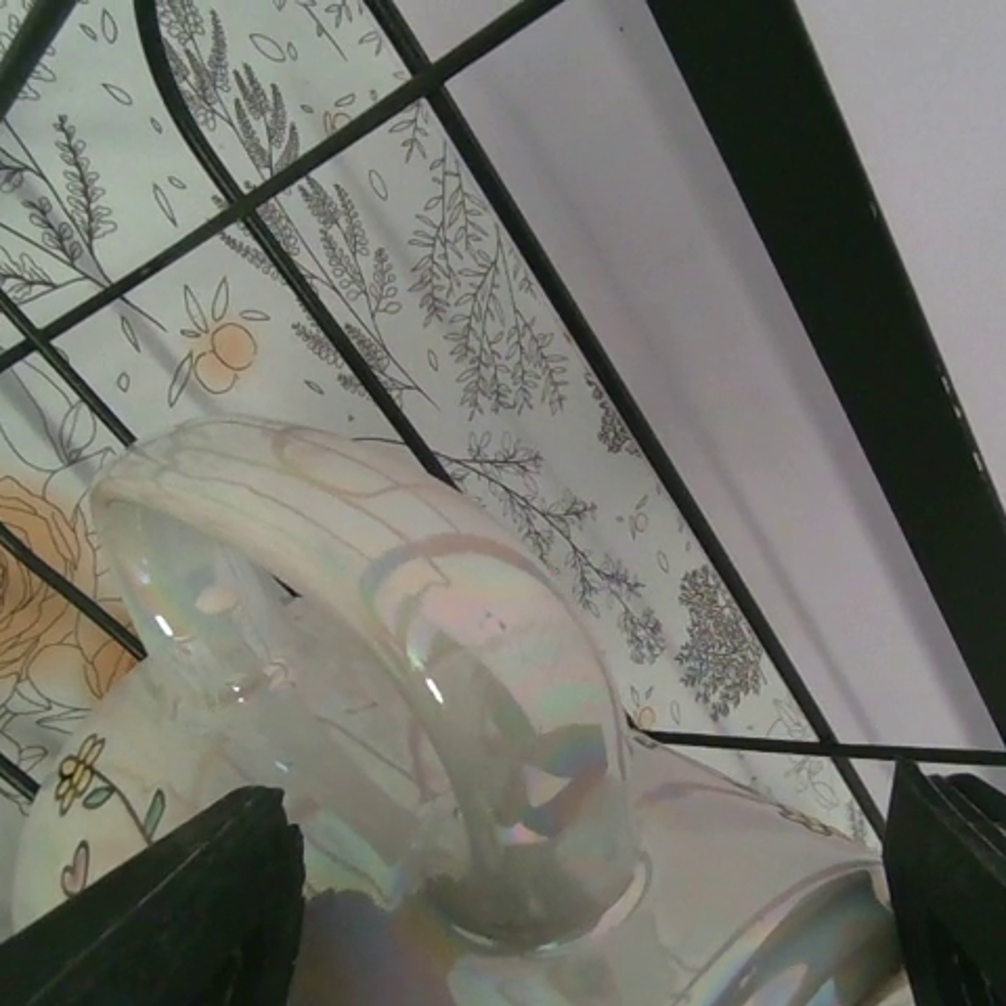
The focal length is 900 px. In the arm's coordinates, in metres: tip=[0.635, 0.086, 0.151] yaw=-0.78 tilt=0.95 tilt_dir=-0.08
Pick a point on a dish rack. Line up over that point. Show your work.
Dish rack: pixel (747, 57)
Going straight down, the gripper lands at: (151, 725)
Offset right in the picture ≈ 0.003 m
Offset up in the picture ≈ 0.082 m
Picture right, in the arm's axes = (cos(yaw), sin(yaw)) = (cos(-0.78), sin(-0.78)) = (0.711, -0.703)
Picture up, in the arm's axes = (-sin(yaw), cos(yaw)) = (0.703, 0.711)
Move = offset right × picture right + offset up × picture up = 0.003 × (0.711, -0.703) + 0.082 × (0.703, 0.711) = (0.060, 0.056) m
Target = tip + move = (0.635, 0.086) + (0.060, 0.056) = (0.695, 0.142) m
Distance to move = √(0.060² + 0.056²) = 0.082 m
Already lined up (within 0.02 m)? 0.082 ≥ 0.02, so no
